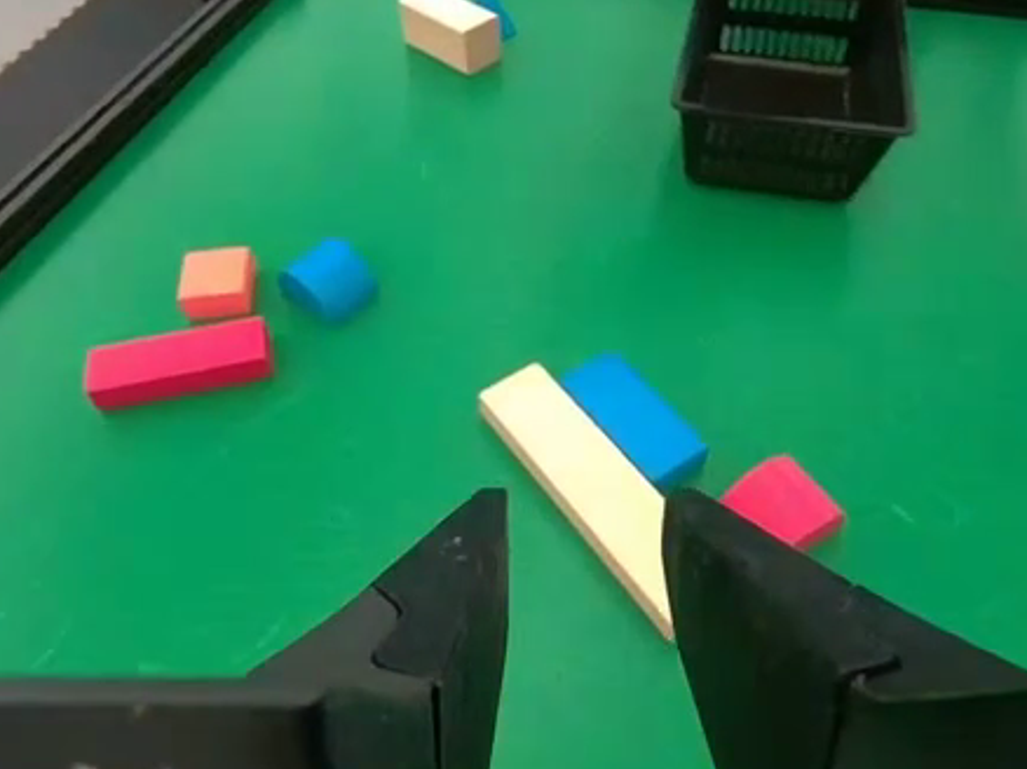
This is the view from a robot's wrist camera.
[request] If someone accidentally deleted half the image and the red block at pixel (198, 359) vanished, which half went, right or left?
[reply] Left.
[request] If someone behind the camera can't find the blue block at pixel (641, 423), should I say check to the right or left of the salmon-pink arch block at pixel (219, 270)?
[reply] Right.
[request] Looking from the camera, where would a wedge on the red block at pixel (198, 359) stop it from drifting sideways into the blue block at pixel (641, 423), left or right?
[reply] Right.
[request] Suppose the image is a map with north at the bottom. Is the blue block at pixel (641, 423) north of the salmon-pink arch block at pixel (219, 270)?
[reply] Yes.
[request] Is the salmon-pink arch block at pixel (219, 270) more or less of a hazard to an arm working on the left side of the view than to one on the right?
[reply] More.
